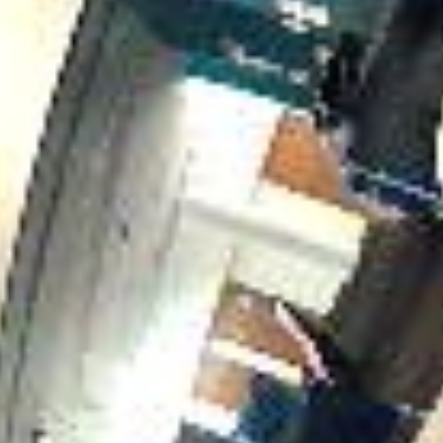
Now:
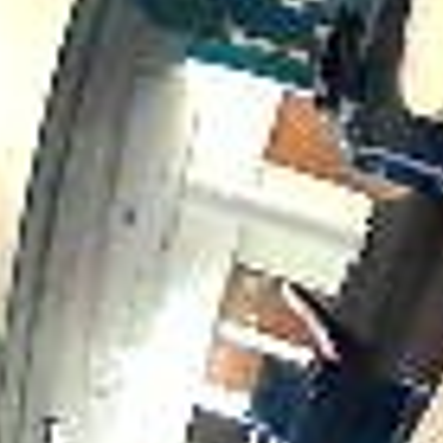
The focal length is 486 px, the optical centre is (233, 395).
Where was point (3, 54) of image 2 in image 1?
[5, 62]
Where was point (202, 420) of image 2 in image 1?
[189, 436]
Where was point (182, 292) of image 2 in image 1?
[175, 307]
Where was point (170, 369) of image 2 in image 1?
[159, 383]
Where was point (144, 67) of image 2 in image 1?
[145, 82]
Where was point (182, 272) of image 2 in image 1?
[175, 288]
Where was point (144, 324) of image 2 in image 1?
[136, 338]
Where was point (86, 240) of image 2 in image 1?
[81, 253]
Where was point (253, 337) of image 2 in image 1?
[247, 355]
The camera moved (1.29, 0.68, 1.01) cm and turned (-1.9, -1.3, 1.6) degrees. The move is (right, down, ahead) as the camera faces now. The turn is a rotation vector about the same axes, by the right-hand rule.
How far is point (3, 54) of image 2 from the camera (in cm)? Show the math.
In image 1: (5, 62)
Lens distortion: too large to triangulate
Estimated depth ≈ 301.2 cm
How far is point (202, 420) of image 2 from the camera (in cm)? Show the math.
In image 1: (189, 436)
Lens distortion: small
With the camera's turn undone = (189, 436) rotated by (1.9, 1.3, -1.6) degrees = (201, 421)
Parallax in x = 201 - 202 = -1 px, too small to triangulate
Estimated depth ≈ 609.3 cm
